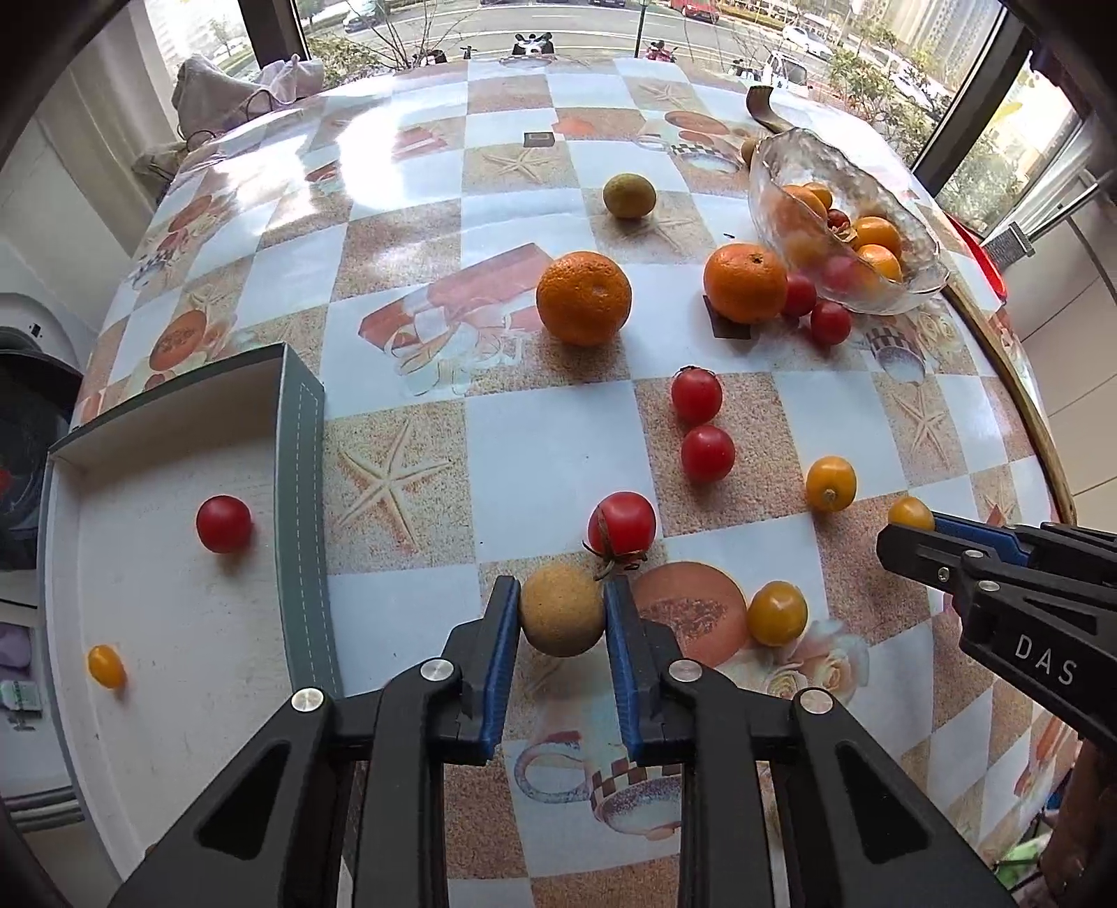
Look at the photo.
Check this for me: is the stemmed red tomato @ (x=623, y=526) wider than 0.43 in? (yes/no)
Yes.
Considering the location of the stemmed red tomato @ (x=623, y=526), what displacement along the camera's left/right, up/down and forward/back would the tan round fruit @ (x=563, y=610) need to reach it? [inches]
right 0.8, up 0.8, forward 0.9
